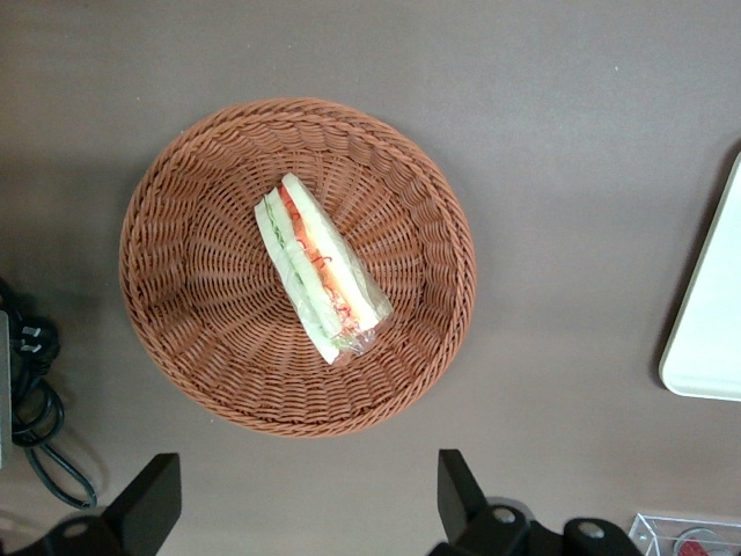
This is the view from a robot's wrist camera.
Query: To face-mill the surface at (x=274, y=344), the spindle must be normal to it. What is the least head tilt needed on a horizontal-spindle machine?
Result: ~86 deg.
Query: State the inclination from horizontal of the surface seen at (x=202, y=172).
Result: ~61 deg.
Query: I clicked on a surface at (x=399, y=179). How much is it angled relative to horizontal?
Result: ~62 deg.
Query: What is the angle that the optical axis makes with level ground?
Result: ~72 deg.
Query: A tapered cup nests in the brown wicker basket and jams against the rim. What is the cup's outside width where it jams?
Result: ~0.271 metres.
